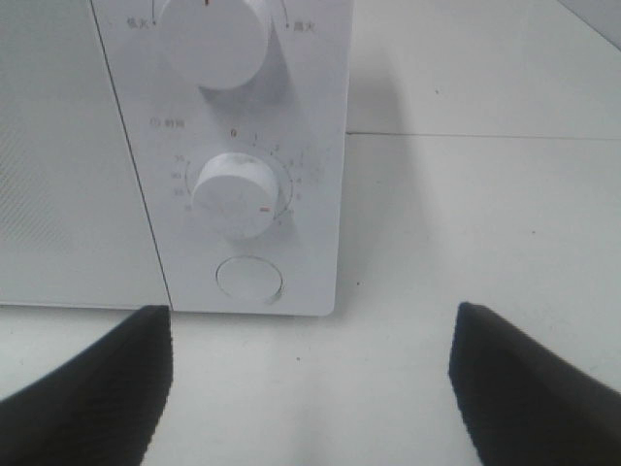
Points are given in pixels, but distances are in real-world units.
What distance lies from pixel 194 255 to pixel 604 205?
335 millimetres

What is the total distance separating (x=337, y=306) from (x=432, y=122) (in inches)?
10.69

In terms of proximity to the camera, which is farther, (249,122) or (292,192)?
(292,192)

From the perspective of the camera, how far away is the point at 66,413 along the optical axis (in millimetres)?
72

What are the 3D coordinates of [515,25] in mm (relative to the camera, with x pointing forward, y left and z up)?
(751, -316, 289)

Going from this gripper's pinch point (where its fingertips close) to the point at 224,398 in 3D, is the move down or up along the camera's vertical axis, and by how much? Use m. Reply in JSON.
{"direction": "down", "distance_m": 0.066}

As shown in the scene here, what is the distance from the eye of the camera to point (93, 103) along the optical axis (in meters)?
0.201

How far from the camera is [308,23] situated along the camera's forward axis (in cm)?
17.6

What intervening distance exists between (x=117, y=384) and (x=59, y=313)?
244 mm

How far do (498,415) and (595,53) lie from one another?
2.336 feet

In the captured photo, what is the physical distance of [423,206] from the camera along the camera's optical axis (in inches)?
15.49

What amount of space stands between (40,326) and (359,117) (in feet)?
1.141

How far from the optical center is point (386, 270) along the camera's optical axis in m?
0.334

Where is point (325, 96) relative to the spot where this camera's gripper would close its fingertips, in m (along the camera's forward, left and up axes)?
(0.072, -0.006, 0.078)

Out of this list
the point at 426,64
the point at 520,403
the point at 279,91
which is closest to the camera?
the point at 520,403

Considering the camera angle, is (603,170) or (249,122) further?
(603,170)

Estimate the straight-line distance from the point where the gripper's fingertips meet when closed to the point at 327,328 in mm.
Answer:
178

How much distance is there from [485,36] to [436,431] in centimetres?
62.7

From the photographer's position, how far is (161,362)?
0.368 ft

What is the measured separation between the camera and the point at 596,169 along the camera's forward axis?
0.441 meters

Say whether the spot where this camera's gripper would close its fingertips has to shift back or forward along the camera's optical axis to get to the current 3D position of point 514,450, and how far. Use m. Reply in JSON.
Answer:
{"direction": "back", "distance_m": 0.029}

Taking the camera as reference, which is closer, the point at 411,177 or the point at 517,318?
the point at 517,318

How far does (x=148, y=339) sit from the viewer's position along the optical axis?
0.339 feet

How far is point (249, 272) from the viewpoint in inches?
10.15

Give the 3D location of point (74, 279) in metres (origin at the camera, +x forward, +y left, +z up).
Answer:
(0.270, 0.130, -0.036)

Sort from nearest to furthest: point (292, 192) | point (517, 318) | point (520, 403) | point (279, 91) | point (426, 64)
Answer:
point (520, 403)
point (279, 91)
point (292, 192)
point (517, 318)
point (426, 64)

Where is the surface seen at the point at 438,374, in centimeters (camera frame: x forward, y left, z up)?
(27.1, -7.1, -8.9)
